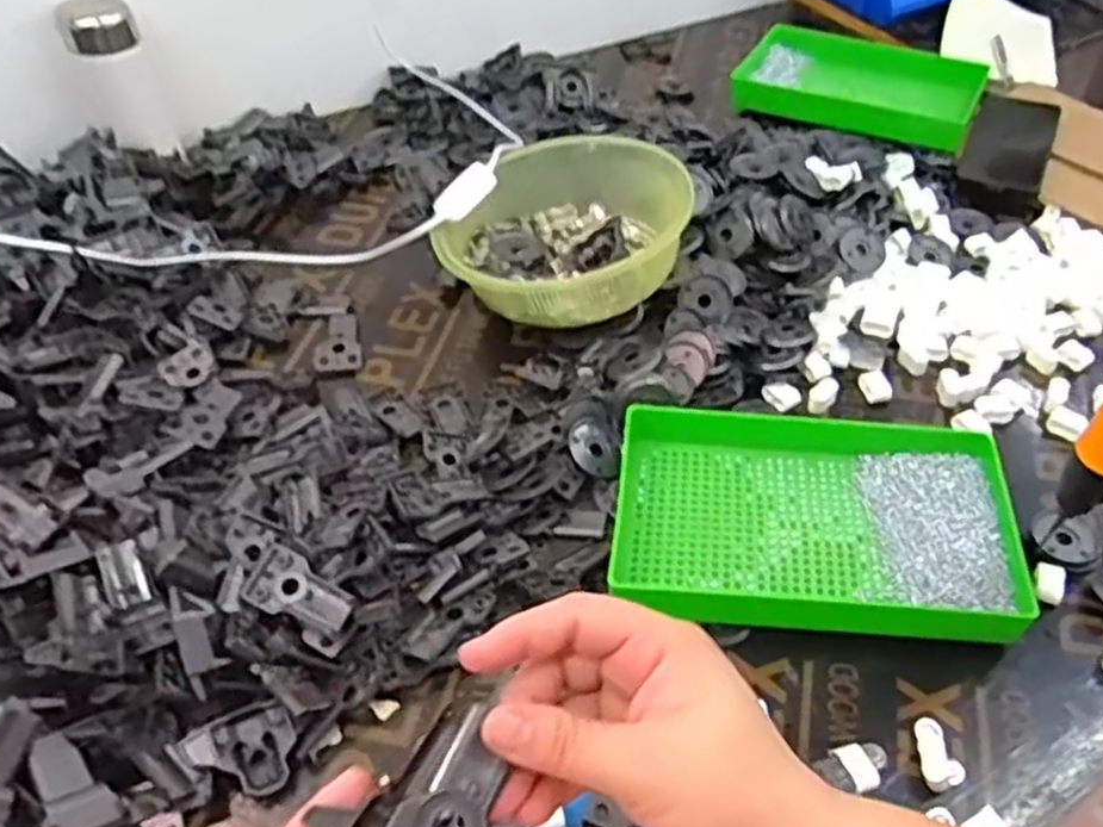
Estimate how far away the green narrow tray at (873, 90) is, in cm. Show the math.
Endpoints: (739, 62), (975, 115)
Actual span ~ 25.3 cm
Span in the image = sqrt((975 - 739)**2 + (115 - 62)**2) = 242 px
Focal length ~ 930 px
Depth = focal length * actual span / span in the image = 930 * 25.3 / 242 = 97.2 cm
